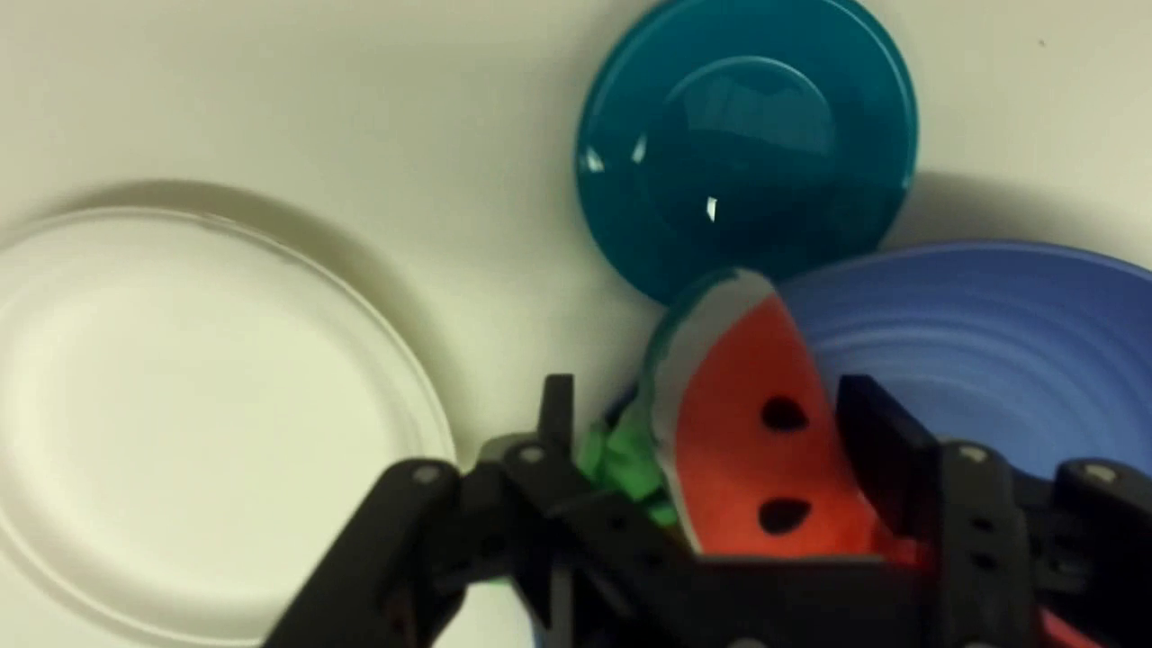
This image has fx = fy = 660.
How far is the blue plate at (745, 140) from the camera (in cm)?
18.9
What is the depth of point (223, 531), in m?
0.254
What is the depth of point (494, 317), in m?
0.223
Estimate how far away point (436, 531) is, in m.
0.105
